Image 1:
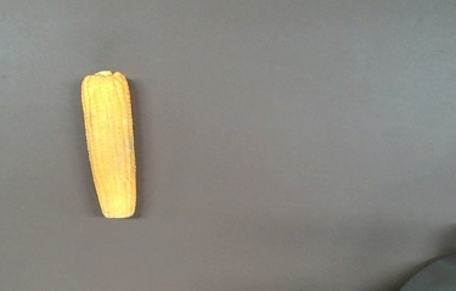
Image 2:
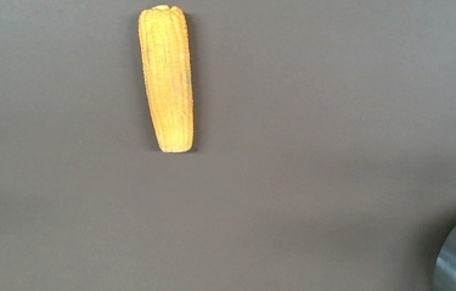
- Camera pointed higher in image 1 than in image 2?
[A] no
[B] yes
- B
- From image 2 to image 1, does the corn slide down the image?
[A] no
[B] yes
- B
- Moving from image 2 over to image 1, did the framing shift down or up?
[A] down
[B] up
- B
